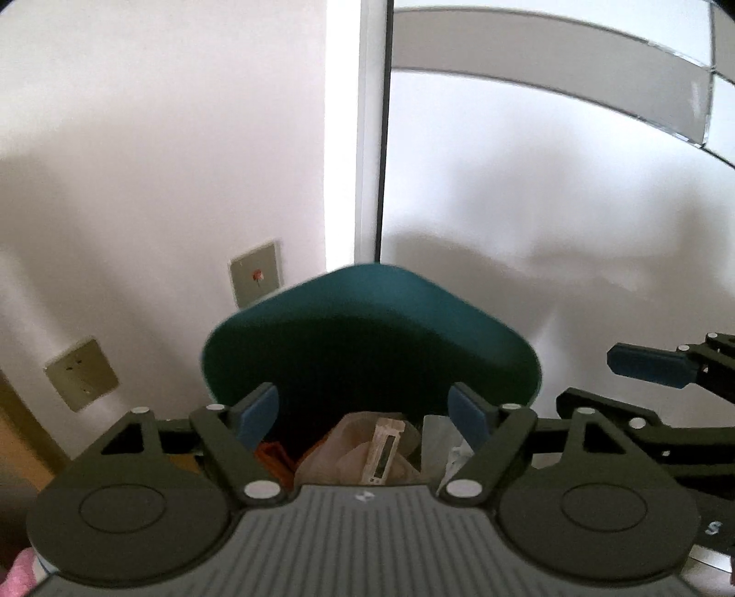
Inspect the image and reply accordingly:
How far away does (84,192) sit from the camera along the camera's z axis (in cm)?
24.7

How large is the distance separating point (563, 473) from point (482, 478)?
19mm

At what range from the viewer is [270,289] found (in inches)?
19.99

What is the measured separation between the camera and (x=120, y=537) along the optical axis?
1.52 inches

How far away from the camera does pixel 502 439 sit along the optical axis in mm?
76

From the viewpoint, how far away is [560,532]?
4.5 cm

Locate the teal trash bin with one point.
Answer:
(367,340)

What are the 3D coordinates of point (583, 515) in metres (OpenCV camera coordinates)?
(0.041, 0.040, 0.047)

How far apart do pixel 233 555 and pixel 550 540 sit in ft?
0.18

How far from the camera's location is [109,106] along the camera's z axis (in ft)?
0.74

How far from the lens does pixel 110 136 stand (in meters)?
0.24

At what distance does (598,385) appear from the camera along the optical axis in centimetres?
47.4

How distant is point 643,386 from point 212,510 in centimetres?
61.2

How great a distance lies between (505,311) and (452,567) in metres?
0.53

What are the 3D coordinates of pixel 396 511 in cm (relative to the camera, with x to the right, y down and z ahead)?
(0.5, 3.8, 5.5)

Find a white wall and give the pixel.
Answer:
(161, 137)
